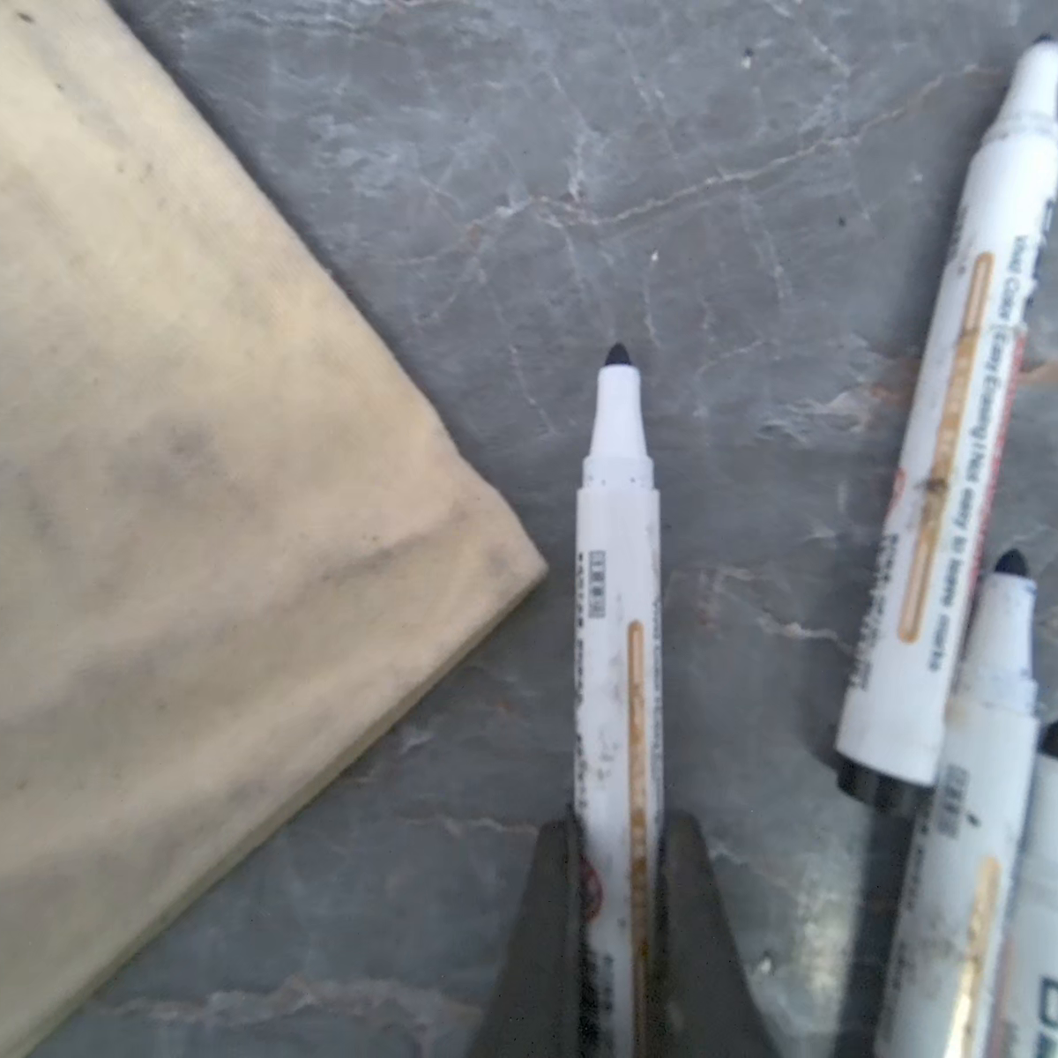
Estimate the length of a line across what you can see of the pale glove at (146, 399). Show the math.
Physical size ≈ 14.1 cm
Edge pixels: (146, 51), (146, 942)
Apparent size = 942 − 51 = 891 px
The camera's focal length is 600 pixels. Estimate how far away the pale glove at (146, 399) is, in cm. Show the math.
Distance = focal length × physical size ÷ apparent size = 600 × 14.1 ÷ 891 = 9.5 cm
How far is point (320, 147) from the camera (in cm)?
11.2
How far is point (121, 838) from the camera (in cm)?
9.5
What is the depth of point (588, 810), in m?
0.088
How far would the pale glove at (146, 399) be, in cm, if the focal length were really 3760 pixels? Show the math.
Distance = focal length × physical size ÷ apparent size = 3760 × 14.1 ÷ 891 = 59.5 cm
